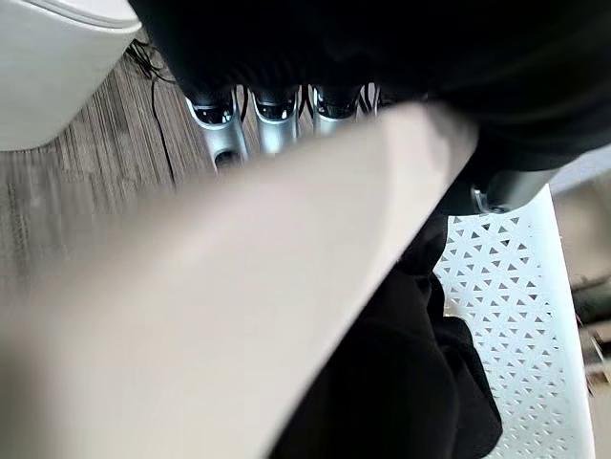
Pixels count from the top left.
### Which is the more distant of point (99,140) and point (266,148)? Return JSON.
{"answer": "point (99,140)"}

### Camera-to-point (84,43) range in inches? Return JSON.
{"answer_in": 19.0}

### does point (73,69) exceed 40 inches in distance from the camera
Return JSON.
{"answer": false}

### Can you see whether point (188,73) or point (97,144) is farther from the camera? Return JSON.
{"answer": "point (97,144)"}

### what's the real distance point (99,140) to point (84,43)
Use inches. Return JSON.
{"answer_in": 15.5}

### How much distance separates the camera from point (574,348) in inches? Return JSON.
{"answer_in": 8.5}

